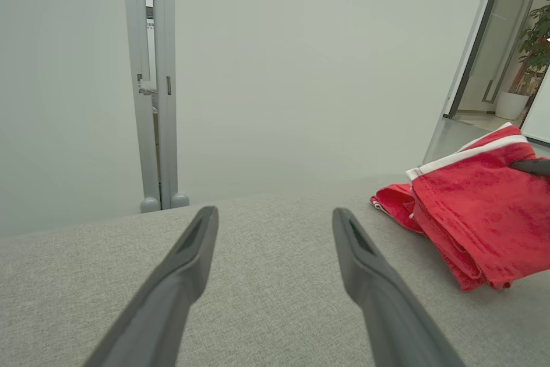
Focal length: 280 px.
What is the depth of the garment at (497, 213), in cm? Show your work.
Physical size ≈ 12.8 cm
Edges: (448, 265), (533, 175)
Size in pixels = √((533 - 448)² + (265 - 175)²) = 124 px
Distance from the camera = focal length · physical size / size in pixels = 280 · 12.8 / 124 = 28.9 cm
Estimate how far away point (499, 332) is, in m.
0.25
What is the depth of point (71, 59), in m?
0.47
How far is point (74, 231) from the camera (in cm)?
32.3
